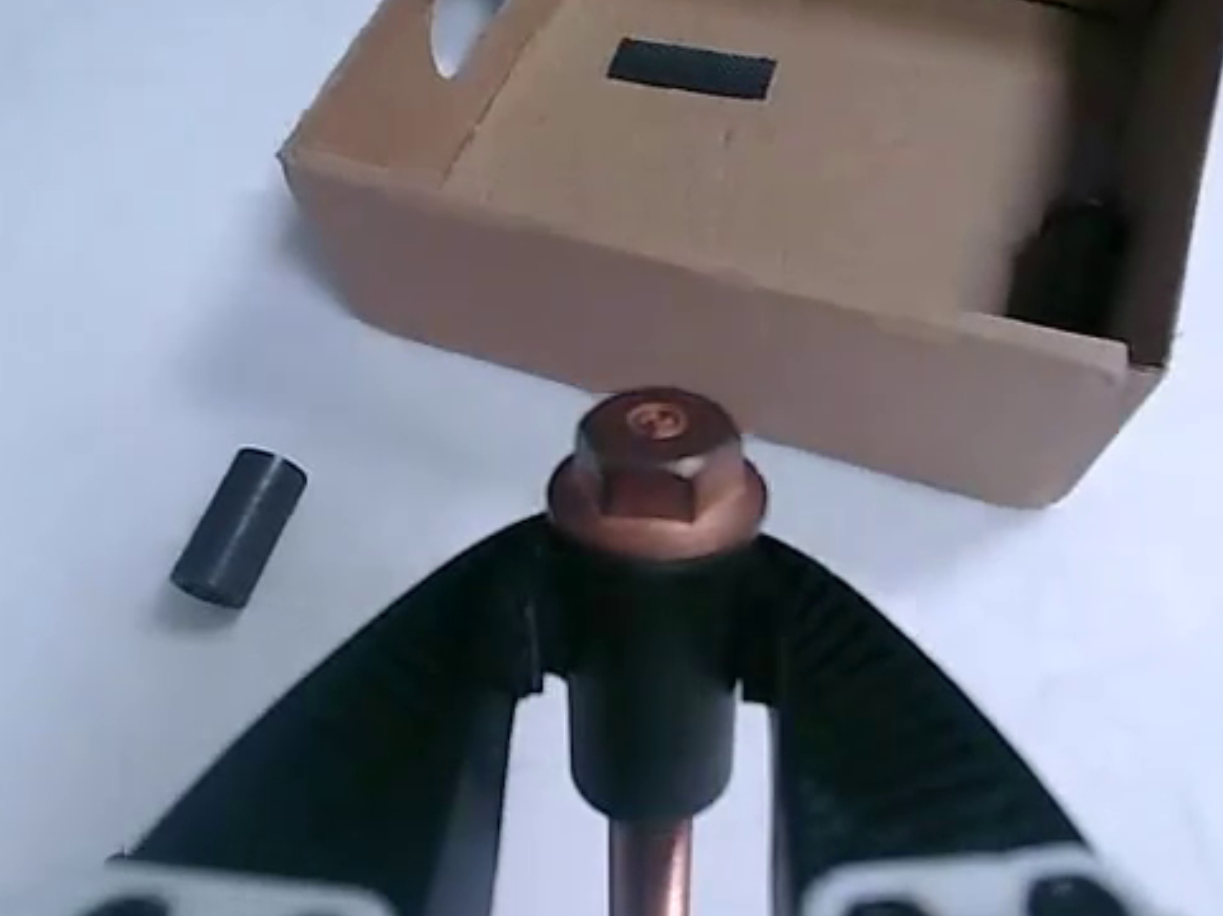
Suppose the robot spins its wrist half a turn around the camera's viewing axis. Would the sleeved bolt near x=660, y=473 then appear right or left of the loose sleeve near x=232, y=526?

left

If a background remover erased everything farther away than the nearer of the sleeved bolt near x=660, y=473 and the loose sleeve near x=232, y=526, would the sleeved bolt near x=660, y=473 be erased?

no

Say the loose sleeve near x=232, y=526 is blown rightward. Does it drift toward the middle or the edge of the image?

the middle

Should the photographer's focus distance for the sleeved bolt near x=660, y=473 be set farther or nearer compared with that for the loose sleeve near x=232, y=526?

nearer

